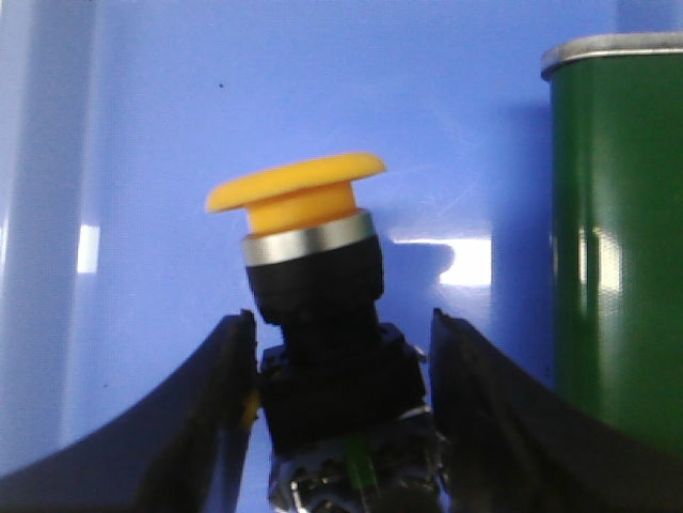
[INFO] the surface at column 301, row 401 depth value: 4.3 inches
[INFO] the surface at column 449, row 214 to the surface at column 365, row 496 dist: 4.9 inches
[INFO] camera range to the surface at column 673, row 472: 2.5 inches
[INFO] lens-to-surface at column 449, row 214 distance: 8.1 inches
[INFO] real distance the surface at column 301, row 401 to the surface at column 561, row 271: 3.4 inches
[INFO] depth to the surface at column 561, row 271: 5.9 inches
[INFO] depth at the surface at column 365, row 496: 4.1 inches
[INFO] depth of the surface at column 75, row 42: 8.9 inches
